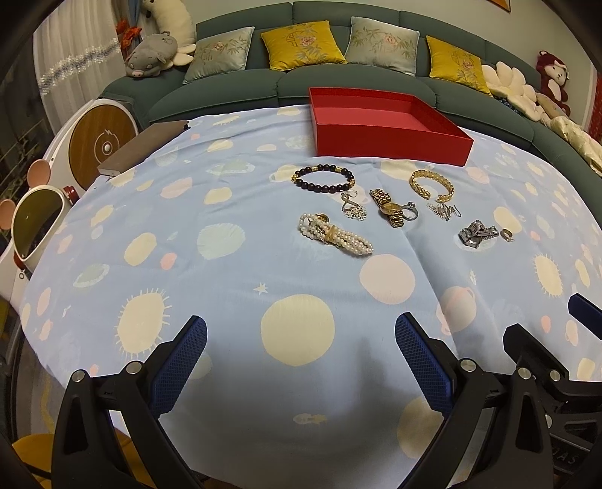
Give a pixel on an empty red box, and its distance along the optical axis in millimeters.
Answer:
(387, 141), 268 millimeters

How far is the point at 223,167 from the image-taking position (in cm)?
29.6

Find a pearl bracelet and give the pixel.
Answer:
(333, 236)

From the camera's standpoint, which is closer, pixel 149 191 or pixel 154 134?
pixel 149 191

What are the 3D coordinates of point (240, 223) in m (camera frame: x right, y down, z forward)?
(-0.061, -0.029, 0.224)

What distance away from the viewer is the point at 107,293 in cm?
17.8

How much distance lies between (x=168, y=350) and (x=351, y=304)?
0.13 meters

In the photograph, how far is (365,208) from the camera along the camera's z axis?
0.23 meters

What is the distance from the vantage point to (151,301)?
17.3 cm

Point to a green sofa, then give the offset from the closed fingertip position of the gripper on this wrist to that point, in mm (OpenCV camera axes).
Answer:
(233, 87), offset (-309, -784, 696)

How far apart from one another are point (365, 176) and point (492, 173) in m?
0.25

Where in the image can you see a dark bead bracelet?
(324, 178)

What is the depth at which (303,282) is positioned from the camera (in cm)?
18.1

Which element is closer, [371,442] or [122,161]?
[371,442]

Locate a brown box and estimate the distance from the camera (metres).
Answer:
(143, 147), 0.376 metres

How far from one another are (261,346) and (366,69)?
125.2cm

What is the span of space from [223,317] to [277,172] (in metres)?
0.19

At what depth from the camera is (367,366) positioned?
13.8cm

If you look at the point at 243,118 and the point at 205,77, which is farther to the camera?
the point at 205,77

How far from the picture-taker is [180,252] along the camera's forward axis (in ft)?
0.67

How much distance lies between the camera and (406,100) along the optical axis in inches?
15.97

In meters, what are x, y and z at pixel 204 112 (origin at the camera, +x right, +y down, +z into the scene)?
(-0.453, -0.651, 0.873)

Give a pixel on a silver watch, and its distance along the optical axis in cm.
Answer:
(476,233), 18.9 cm
